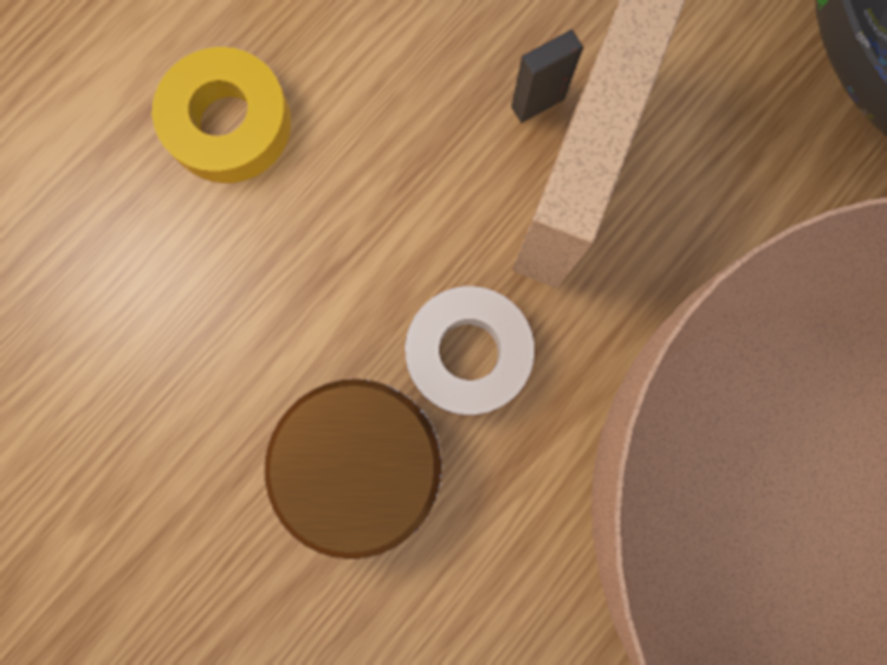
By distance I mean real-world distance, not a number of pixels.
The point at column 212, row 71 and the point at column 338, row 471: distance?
22.5 cm.
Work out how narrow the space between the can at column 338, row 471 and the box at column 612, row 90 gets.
8.8 cm.
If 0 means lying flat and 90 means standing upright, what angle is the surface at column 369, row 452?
0°.
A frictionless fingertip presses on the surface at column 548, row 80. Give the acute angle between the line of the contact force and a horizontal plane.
0°.
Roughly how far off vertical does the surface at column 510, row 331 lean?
90°.
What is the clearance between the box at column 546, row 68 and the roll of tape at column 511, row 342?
10.1 cm.
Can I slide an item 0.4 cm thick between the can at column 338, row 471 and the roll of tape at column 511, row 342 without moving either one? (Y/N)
Y.
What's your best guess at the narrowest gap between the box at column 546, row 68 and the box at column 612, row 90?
0.7 cm.
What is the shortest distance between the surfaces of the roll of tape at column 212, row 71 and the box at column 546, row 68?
12.4 cm.
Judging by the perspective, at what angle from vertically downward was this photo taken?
8°.
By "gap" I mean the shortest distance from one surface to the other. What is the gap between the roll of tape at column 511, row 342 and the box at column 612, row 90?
1.9 cm.
